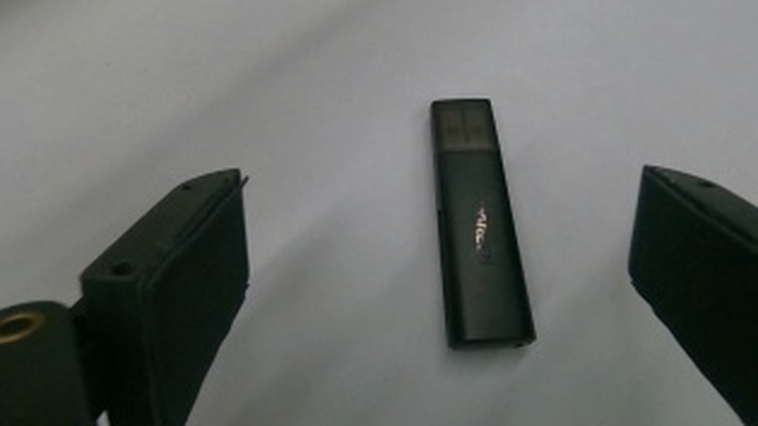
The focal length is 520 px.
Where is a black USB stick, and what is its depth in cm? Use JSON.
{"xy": [489, 321], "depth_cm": 11.0}
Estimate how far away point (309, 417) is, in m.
0.107
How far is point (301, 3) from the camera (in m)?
0.157
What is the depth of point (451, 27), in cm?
15.5
